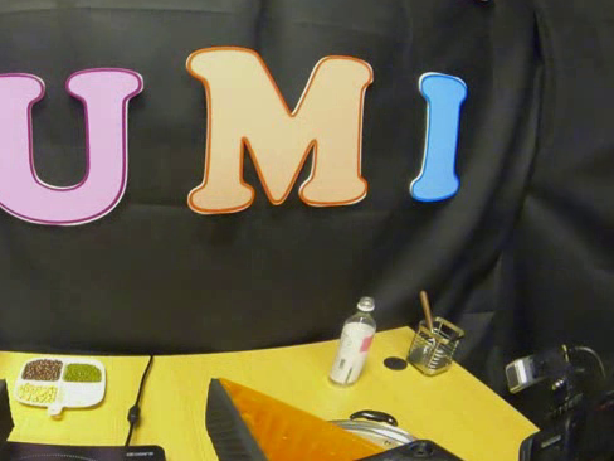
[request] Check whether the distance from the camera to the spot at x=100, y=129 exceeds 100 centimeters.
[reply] nope
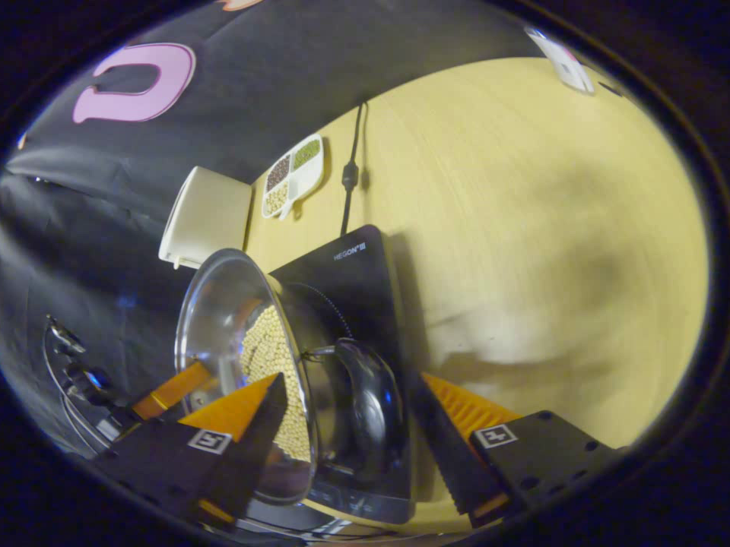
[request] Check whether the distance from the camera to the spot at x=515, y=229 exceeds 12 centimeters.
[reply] yep
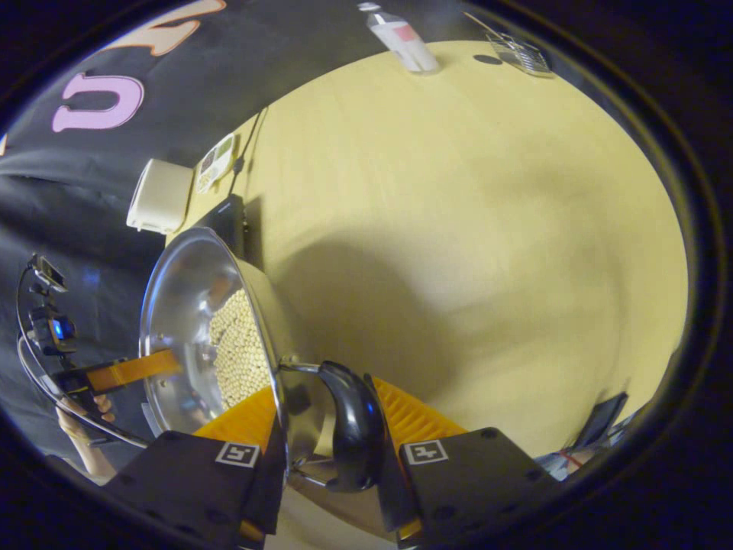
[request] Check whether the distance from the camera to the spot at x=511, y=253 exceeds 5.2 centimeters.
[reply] yep
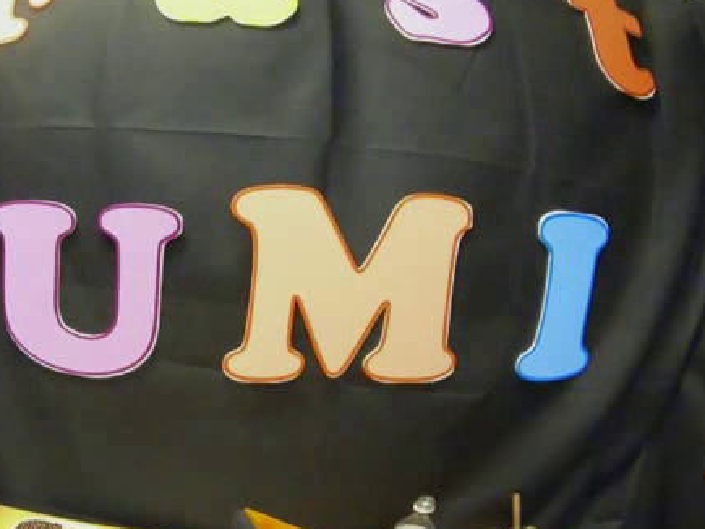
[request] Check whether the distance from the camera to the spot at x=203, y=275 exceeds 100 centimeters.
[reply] nope
